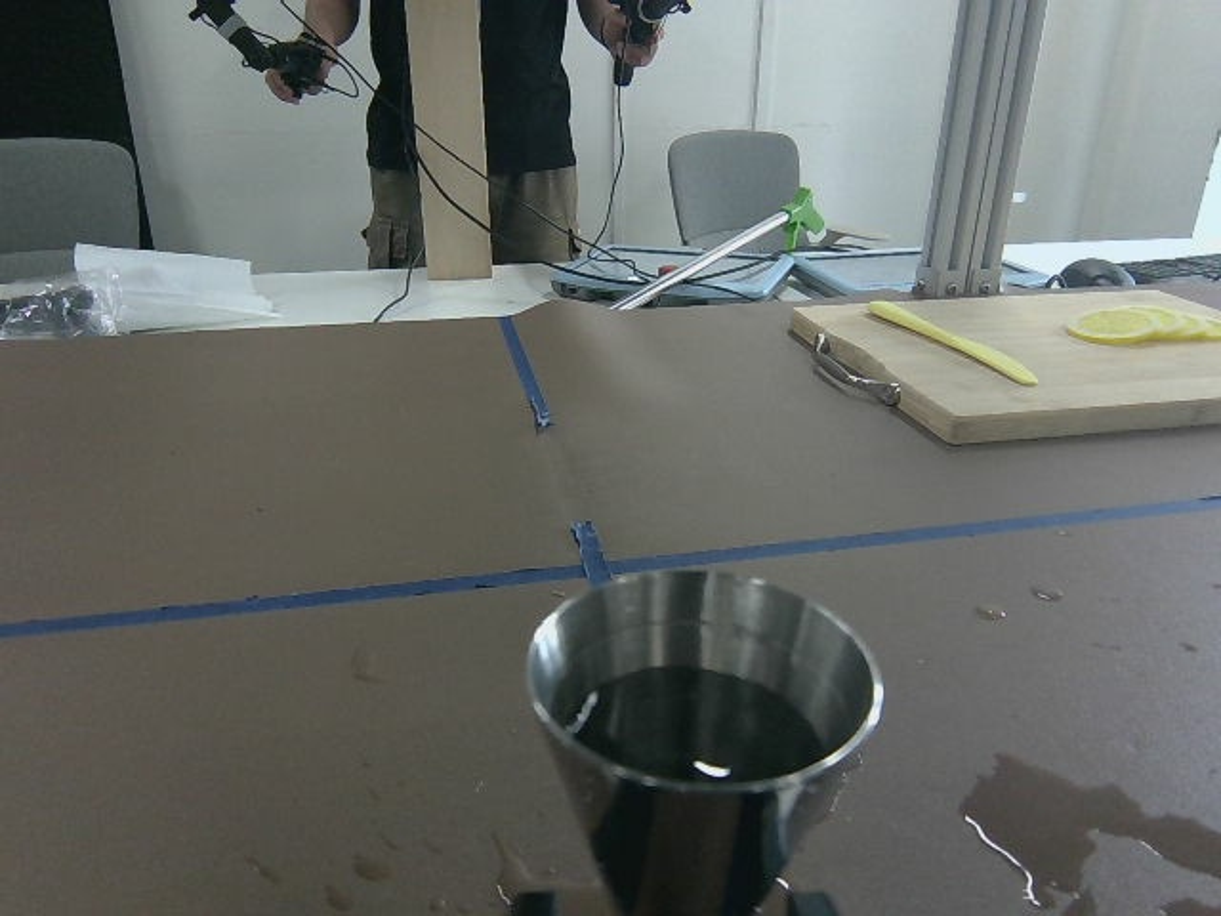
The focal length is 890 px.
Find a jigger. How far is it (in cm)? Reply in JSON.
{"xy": [706, 701], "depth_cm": 18.4}
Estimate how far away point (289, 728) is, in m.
0.280
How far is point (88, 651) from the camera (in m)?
0.315
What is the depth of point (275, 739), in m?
0.275
